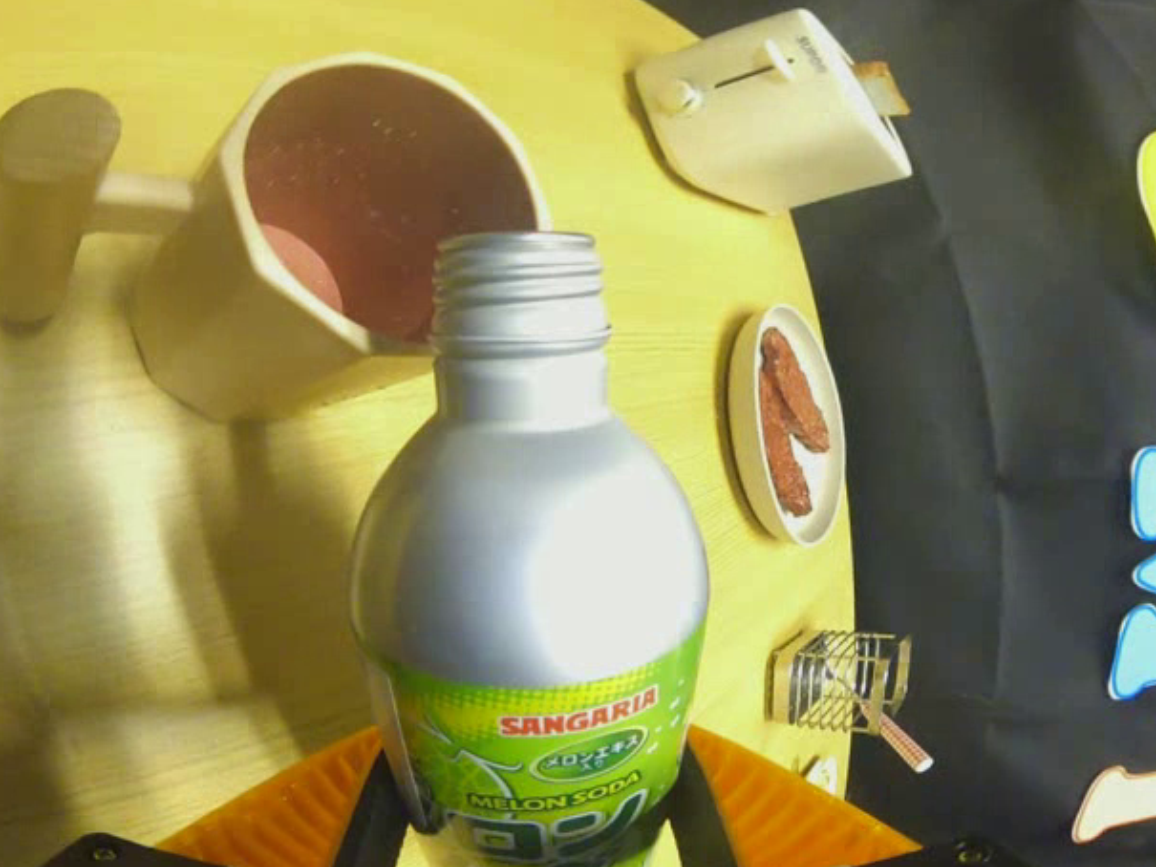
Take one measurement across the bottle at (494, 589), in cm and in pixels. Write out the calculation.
Physical size ≈ 5.6 cm
Endpoints: (352, 589), (707, 589)
Size in pixels = 707 - 352 = 355 px
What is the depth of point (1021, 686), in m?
0.550
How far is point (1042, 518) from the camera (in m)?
0.528
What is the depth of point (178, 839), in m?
0.080
